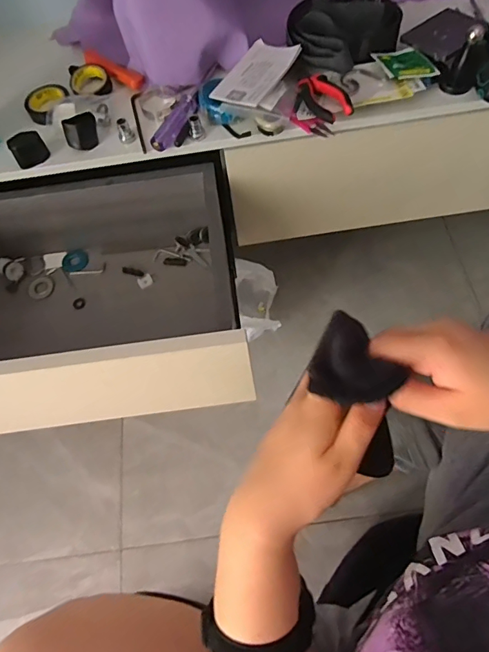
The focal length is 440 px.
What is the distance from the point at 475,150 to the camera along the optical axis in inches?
27.83

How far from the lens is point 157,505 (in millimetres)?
835

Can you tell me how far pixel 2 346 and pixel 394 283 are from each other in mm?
768

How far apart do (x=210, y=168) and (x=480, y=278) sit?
0.682m

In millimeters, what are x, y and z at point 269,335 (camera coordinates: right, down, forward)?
(57, 21, 983)

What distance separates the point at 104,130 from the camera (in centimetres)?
61.5

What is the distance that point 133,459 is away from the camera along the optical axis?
87.2 centimetres

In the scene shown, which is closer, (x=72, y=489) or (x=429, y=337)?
(x=429, y=337)

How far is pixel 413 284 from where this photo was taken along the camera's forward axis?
3.180 ft

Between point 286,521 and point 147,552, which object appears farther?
point 147,552

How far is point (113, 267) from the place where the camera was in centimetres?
74.8

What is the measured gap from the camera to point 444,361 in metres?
0.257

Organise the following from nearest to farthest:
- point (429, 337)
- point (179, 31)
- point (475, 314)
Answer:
point (429, 337)
point (179, 31)
point (475, 314)

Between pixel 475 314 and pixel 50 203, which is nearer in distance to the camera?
pixel 50 203

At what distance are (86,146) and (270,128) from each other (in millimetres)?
249

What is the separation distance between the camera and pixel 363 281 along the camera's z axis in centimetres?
95.5

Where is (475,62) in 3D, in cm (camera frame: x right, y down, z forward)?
(30.2, -34.3, 57.4)

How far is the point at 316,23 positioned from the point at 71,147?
0.389 meters

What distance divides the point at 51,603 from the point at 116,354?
0.557 metres

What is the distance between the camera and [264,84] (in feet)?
1.890

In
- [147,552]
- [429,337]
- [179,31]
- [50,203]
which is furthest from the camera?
[147,552]

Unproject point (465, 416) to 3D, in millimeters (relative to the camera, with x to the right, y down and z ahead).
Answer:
(131, 54, 261)

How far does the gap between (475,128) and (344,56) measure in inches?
9.65
